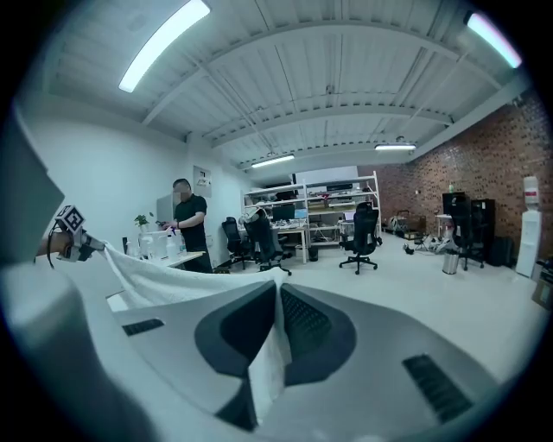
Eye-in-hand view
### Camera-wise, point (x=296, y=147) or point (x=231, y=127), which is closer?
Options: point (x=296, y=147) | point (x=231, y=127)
point (x=231, y=127)

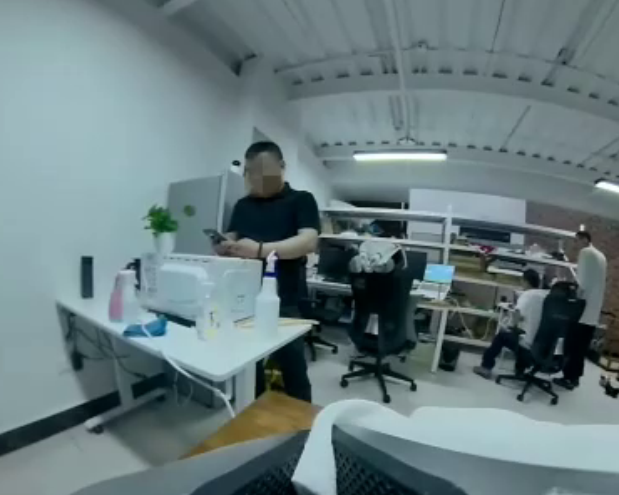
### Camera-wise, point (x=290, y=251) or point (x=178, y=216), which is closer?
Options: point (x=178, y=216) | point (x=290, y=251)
point (x=290, y=251)

